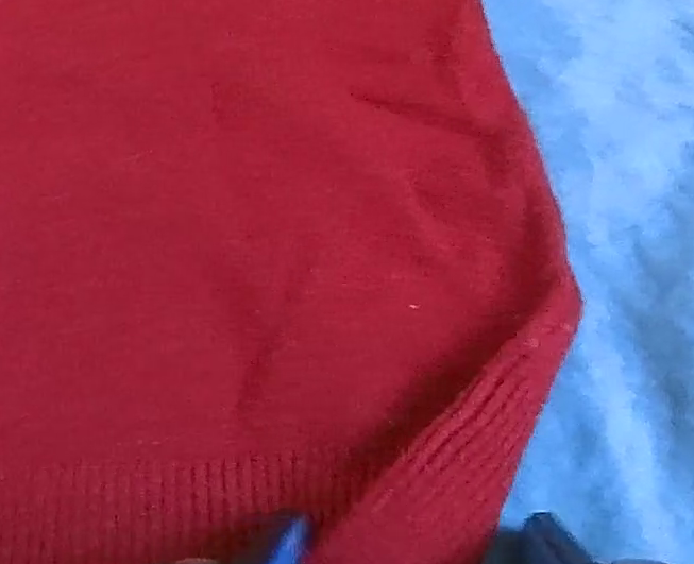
In the real scene, the surface at (546, 493) and the surface at (336, 91) are separated by 0.134 m, point to point.
The nearer to the camera, of the surface at (336, 91) and the surface at (28, 404), is the surface at (28, 404).
Between the surface at (546, 493) and the surface at (564, 39), the one more in the foreground is the surface at (546, 493).
Seen from the camera, the surface at (372, 136) lies at a depth of 0.219 m.
